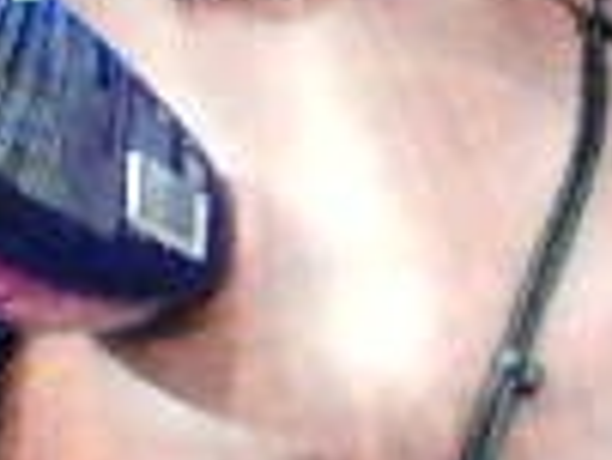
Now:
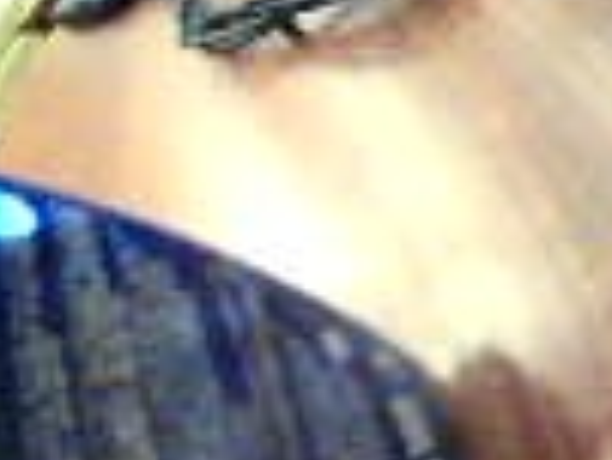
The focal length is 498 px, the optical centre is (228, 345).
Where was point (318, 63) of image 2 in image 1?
[229, 10]
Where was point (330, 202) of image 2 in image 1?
[206, 88]
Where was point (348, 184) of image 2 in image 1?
[221, 80]
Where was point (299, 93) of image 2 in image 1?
[211, 26]
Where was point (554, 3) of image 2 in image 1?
[395, 0]
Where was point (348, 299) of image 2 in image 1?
[198, 140]
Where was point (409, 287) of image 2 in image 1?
[236, 136]
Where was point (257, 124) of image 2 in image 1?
[179, 38]
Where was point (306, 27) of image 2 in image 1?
out of view
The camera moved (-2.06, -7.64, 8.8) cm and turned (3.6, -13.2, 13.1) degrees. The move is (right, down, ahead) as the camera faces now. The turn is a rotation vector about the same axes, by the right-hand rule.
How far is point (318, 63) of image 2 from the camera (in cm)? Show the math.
Match in image 1: (229, 10)
Lens distortion: too large to triangulate
Depth ≈ 19.7 cm
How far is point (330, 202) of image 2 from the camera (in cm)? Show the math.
Match in image 1: (206, 88)
Lens distortion: too large to triangulate
Depth ≈ 17.6 cm
